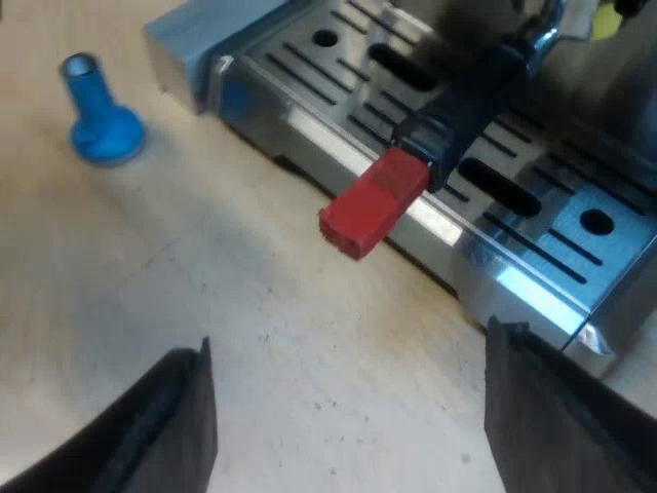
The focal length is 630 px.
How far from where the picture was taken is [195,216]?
1.423 feet

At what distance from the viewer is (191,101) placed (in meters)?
0.46

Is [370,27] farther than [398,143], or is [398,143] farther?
[370,27]

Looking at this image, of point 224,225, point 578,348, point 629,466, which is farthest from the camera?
point 224,225

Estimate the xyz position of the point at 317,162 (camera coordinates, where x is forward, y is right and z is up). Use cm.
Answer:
(40.3, -1.3, 6.1)

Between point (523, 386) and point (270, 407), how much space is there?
271 mm

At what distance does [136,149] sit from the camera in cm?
45.6

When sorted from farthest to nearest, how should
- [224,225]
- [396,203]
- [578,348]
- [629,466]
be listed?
[224,225]
[578,348]
[396,203]
[629,466]

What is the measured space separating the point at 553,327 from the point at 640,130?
13.6 centimetres

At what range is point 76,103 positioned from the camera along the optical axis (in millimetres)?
420

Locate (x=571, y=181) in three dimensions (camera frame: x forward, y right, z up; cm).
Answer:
(37.1, 13.7, 4.5)

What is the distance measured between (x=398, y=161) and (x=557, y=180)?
15.5 cm

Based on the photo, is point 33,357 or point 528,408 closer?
point 528,408

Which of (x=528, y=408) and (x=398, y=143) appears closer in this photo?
(x=528, y=408)

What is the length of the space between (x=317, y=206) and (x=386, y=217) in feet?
0.65

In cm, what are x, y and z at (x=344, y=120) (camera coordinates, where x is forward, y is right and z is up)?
(39.4, 0.4, 8.6)

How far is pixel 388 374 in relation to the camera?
370 millimetres

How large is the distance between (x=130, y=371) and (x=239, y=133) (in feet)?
0.66

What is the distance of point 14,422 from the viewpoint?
35.1cm

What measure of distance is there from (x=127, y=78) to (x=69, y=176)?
0.11 m

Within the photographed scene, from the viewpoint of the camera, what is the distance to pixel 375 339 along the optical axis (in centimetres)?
38.2

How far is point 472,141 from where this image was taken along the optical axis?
0.27m

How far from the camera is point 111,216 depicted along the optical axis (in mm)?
433
